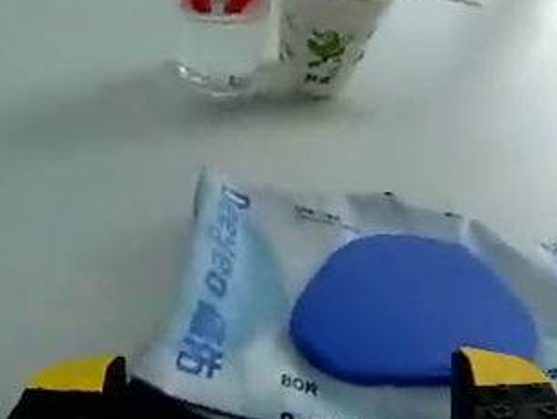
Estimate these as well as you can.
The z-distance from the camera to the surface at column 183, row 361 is 12 centimetres.
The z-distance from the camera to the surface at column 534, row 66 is 35 centimetres.
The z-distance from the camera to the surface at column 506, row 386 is 8 centimetres.
